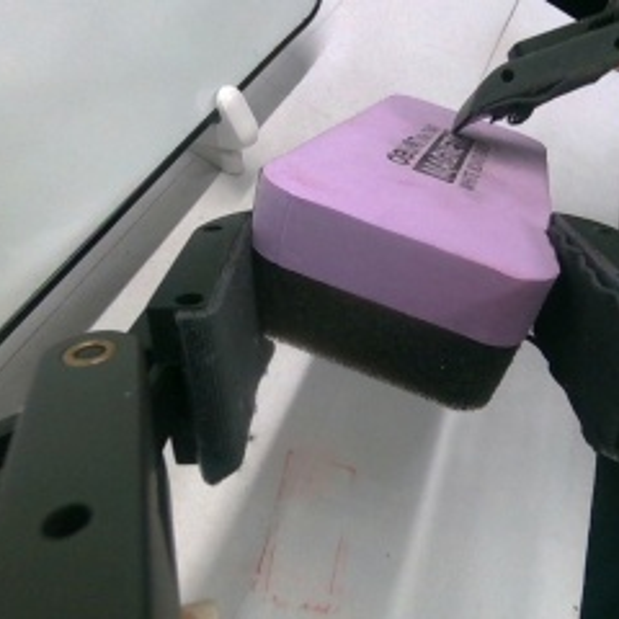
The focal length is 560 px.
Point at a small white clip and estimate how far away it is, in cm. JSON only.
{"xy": [230, 135], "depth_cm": 20.9}
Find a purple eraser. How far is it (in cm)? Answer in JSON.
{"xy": [401, 210], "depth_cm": 9.5}
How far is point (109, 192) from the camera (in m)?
0.165
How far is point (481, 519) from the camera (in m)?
0.195
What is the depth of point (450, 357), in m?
0.095
